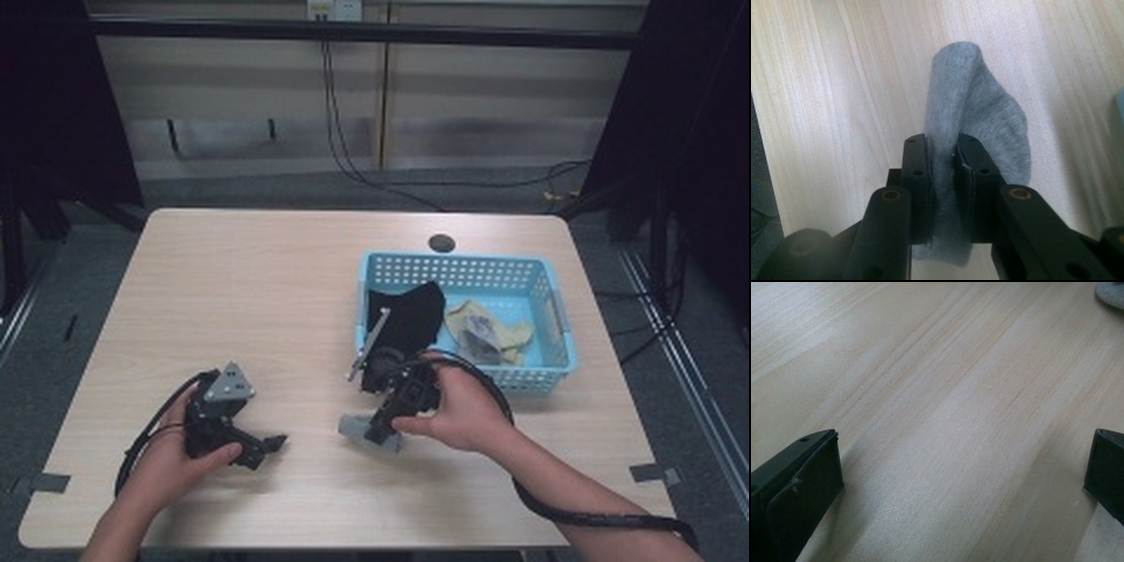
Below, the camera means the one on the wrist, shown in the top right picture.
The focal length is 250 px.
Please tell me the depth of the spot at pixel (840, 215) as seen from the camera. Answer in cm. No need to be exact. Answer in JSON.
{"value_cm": 16}

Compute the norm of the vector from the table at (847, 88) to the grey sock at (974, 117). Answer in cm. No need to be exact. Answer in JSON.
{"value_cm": 8}

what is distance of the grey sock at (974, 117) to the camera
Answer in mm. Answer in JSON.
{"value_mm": 124}

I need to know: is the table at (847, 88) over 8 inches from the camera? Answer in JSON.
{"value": false}

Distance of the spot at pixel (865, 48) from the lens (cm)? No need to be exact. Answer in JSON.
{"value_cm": 16}

